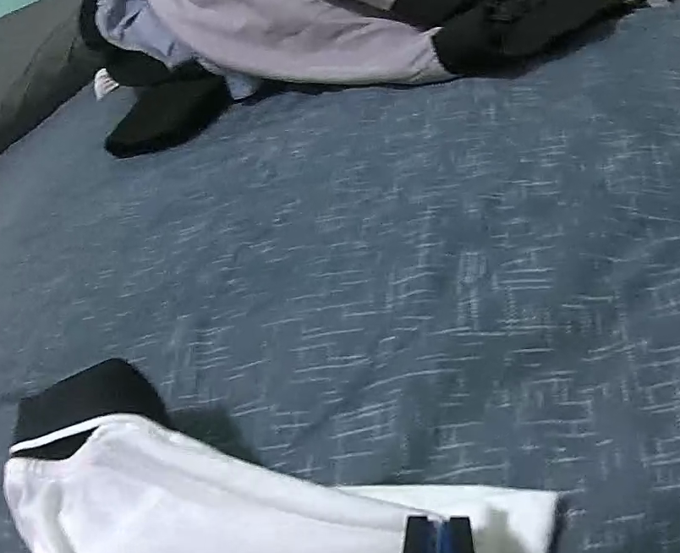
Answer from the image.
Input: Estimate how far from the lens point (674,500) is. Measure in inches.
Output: Somewhere near 4.5 inches.
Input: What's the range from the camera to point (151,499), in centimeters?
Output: About 16.0 centimeters from the camera.
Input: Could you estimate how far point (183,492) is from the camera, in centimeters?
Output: The depth is 15.8 centimeters.
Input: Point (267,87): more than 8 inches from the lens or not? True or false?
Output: true
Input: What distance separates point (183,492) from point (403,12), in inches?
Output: That's roughly 13.4 inches.
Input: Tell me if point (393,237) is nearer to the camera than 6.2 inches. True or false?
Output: false
